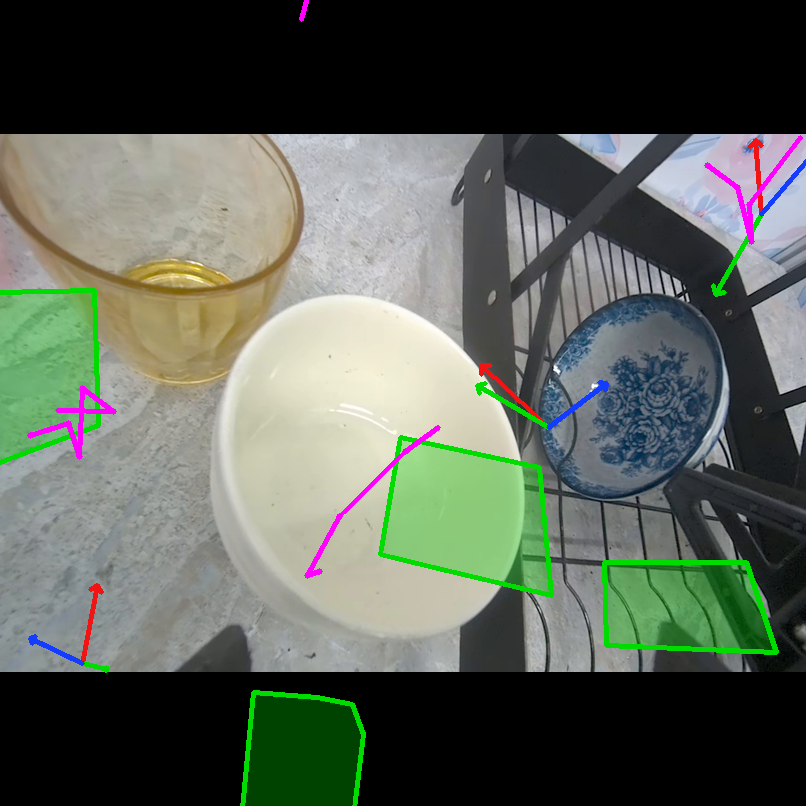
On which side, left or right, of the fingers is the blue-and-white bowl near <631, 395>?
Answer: Right
